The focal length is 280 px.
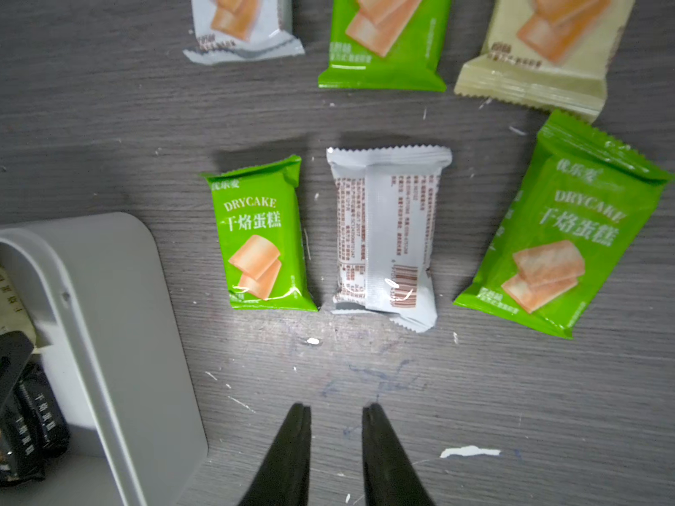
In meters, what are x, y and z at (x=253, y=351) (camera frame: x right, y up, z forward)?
(-0.054, -0.060, 0.185)

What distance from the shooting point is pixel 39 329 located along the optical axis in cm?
22.0

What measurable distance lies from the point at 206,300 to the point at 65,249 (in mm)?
71

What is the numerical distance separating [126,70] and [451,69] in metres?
0.168

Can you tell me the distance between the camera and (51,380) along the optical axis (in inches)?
9.12

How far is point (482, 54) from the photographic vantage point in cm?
10.8

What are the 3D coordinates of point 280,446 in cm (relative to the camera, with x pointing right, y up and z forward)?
(-1.4, -4.5, 7.1)

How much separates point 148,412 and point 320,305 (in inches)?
4.48

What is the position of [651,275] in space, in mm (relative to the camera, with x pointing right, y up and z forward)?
(143, -10, 124)

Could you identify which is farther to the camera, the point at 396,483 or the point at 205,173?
the point at 205,173

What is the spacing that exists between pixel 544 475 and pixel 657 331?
9.7 centimetres

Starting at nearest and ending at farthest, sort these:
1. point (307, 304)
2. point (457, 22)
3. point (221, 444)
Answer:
point (457, 22) < point (307, 304) < point (221, 444)

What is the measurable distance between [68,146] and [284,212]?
0.148m

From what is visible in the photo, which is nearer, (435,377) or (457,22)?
(457,22)

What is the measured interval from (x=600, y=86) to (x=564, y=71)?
0.015 m

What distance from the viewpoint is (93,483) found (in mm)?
223

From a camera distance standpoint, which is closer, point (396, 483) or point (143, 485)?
point (396, 483)

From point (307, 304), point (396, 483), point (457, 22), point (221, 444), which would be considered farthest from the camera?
point (221, 444)

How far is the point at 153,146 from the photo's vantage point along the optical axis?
6.47 inches

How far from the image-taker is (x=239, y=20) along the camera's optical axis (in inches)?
4.72

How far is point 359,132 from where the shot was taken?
5.40 inches

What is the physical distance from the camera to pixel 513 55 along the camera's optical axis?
0.103 m

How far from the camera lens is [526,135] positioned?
12.2 centimetres
